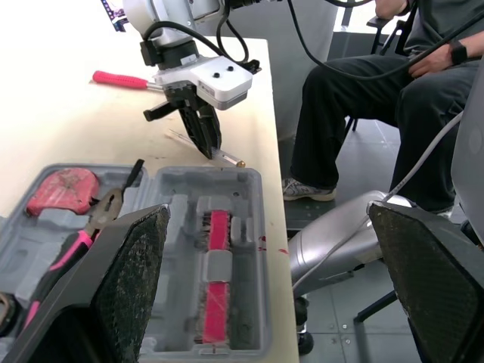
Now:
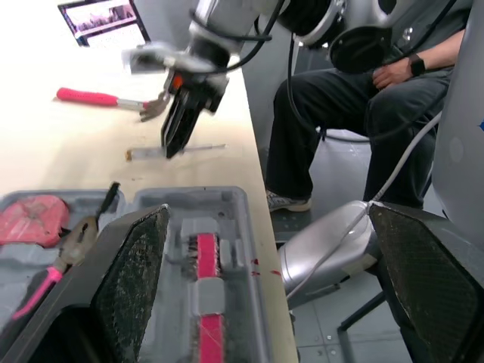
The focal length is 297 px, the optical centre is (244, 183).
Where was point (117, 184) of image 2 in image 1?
[142, 162]
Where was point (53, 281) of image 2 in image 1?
[82, 242]
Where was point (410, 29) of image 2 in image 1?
moved
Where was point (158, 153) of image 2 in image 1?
[183, 135]
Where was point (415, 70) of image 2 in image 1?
[456, 58]
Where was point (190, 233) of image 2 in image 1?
[205, 209]
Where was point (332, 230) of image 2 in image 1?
[347, 217]
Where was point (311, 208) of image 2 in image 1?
[335, 198]
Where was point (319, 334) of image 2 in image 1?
[334, 322]
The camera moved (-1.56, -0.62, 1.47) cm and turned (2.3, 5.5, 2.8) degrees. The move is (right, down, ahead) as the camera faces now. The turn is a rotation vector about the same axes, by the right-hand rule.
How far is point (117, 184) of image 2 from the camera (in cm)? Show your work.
In image 1: (142, 162)
Lens distortion: small
Corrected for the turn = (142, 162) rotated by (-2.3, -5.5, -2.8) degrees = (108, 179)
Shift in x = 108 - 117 = -9 px, too small to triangulate
Estimated depth ≈ 30.2 cm
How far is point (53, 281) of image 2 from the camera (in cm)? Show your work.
In image 1: (82, 242)
Lens distortion: small
Corrected for the turn = (82, 242) rotated by (-2.3, -5.5, -2.8) degrees = (45, 268)
Shift in y = 268 - 281 = -13 px
Pixels from centre = 268 - 183 = 85 px
Depth = (focal length × move down - pixels from centre × move ahead) / shift = (297 × (-0.62) - 85 × 1.47) / (-13) = (-184.14 - 124.95) / (-13) = -309.09 / (-13) = 23.8 cm
